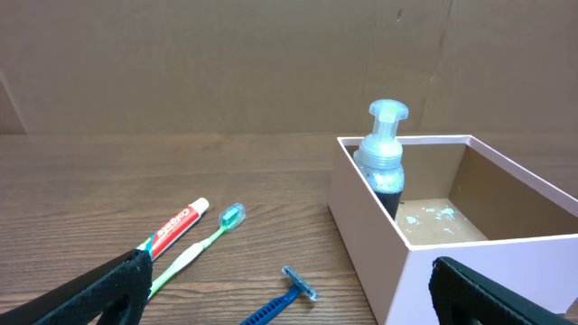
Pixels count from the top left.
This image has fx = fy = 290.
[request] How far back is point <521, 124> relative to point <36, 276>, as seen by the camera?
A: 139.4 centimeters
B: 262.2 centimeters
C: 39.4 centimeters
D: 74.1 centimeters
[reply] C
[request] Please compare point <105, 72> and point <324, 277> and say which is nearer to the camera.
A: point <324, 277>
B: point <105, 72>
[reply] A
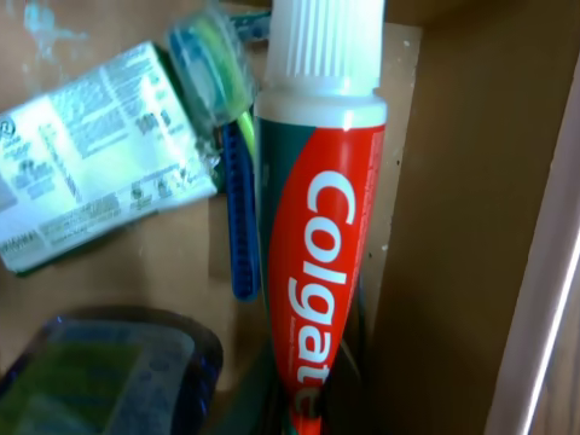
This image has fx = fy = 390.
[request] How far back is point <245, 278> relative to point <68, 370>, as seen by the camera?
A: 1.9 centimeters
B: 3.5 centimeters
[reply] B
[request] Please compare point <341, 288> and point <382, 172> and say which is nearer to the camera.
A: point <382, 172>
B: point <341, 288>
[reply] B
